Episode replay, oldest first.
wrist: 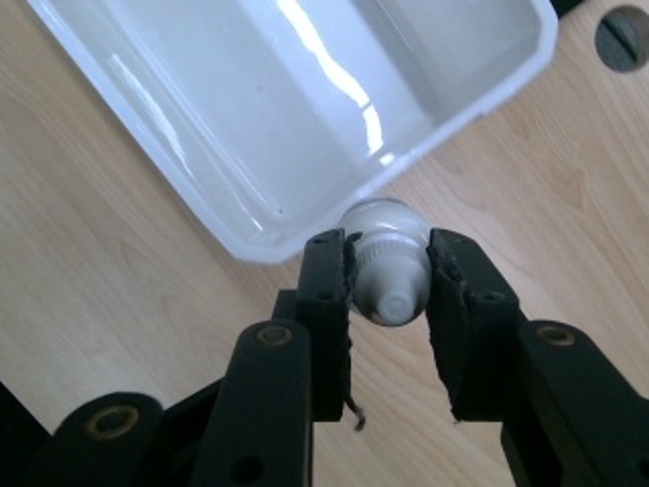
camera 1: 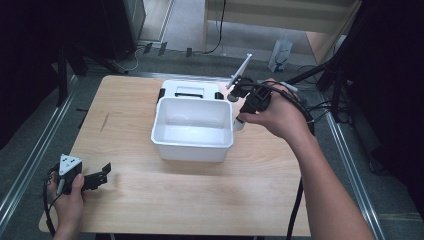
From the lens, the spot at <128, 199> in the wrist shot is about 31 cm away.
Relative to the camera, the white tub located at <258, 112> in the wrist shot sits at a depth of 31 cm.
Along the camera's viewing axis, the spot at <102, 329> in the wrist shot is 32 cm out.
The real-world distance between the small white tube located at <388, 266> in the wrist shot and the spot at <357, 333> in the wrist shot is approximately 24 cm.
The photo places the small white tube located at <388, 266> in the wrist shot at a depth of 10 cm.
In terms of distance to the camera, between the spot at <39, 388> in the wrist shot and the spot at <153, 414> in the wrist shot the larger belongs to the spot at <39, 388> in the wrist shot.
